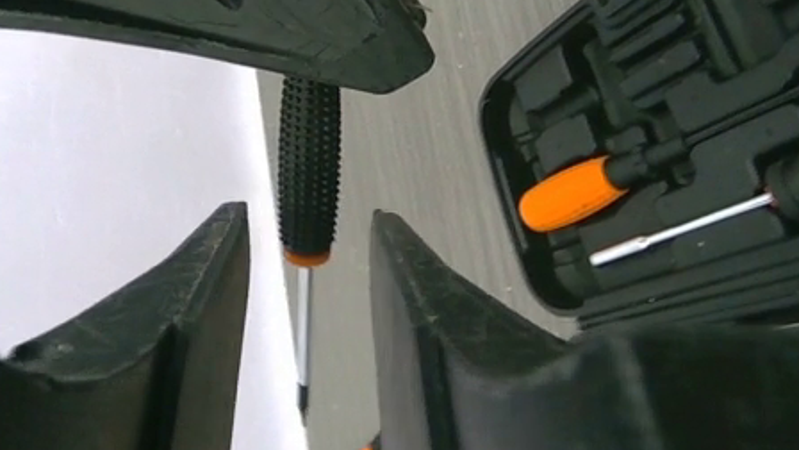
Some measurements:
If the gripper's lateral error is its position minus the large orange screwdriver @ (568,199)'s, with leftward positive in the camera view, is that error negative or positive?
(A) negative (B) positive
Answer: (B)
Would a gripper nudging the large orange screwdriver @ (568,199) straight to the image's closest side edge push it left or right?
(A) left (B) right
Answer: (B)
